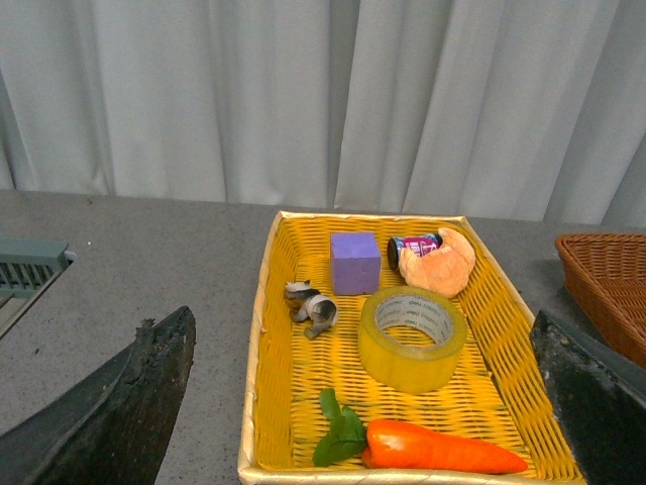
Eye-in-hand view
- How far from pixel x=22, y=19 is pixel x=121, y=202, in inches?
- 11.6 inches.
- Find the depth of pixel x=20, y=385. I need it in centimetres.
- 39.6 centimetres.
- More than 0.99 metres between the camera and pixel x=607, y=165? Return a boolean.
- False
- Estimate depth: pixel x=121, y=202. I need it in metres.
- 0.720 metres.
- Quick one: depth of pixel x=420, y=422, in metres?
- 0.378 metres.
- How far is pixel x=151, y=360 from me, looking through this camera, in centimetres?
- 7.8 centimetres.
